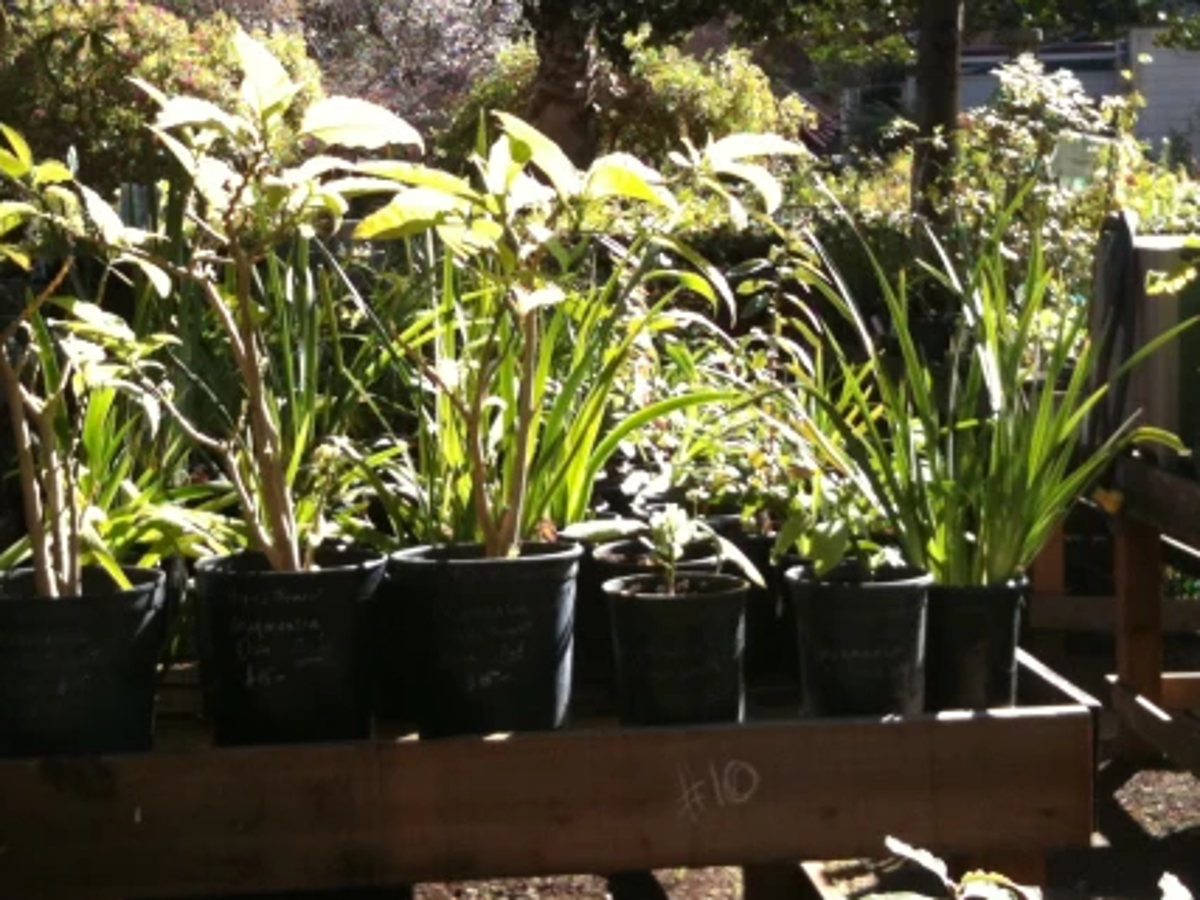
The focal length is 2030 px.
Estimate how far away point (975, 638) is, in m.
2.56
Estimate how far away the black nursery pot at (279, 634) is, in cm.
237.9
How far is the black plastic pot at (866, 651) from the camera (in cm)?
246.9
